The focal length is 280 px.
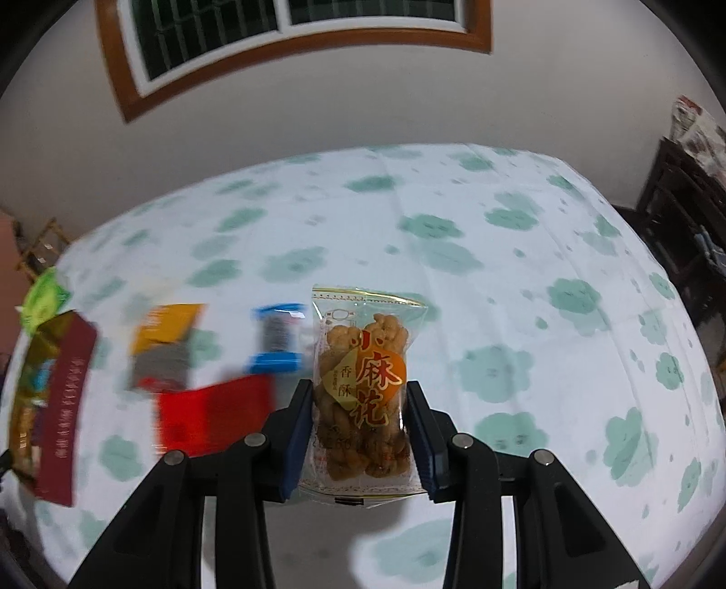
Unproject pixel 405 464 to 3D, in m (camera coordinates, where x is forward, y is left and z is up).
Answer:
(0.093, -0.018, -0.057)

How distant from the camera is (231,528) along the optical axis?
42mm

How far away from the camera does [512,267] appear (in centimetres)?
23.7

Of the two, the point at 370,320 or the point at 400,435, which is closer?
the point at 400,435

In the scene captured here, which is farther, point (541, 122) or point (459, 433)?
point (541, 122)

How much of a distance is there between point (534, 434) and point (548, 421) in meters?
0.016

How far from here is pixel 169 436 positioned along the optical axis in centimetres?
15.8

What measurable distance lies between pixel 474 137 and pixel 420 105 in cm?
28.2

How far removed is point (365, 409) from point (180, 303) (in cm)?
24.5

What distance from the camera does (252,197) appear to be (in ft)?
1.180

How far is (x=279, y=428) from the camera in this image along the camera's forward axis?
8.1 centimetres

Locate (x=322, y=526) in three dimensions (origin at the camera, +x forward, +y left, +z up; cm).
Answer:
(13.3, 2.2, -13.0)

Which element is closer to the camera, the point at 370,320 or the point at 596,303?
the point at 370,320

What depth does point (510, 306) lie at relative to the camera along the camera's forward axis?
0.697 feet

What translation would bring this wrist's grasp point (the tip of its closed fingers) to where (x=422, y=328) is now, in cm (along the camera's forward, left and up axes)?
(7.9, -4.8, 2.5)

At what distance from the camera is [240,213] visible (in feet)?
1.102

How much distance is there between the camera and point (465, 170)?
1.171 feet

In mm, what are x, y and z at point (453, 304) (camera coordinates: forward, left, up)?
(219, -78, 7)

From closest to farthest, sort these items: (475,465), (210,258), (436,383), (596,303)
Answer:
(475,465)
(436,383)
(596,303)
(210,258)

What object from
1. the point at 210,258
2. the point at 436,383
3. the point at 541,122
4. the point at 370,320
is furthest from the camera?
the point at 541,122

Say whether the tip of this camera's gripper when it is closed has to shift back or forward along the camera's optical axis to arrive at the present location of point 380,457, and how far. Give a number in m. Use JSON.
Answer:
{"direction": "back", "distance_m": 0.035}

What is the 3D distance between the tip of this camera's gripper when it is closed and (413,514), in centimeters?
9.0

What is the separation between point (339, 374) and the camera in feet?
0.353

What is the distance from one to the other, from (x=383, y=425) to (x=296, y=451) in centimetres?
3.6

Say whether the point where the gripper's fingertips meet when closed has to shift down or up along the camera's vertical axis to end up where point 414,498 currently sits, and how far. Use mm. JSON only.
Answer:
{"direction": "down", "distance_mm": 75}

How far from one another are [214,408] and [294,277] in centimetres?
13.7

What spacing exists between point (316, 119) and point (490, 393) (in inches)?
43.05
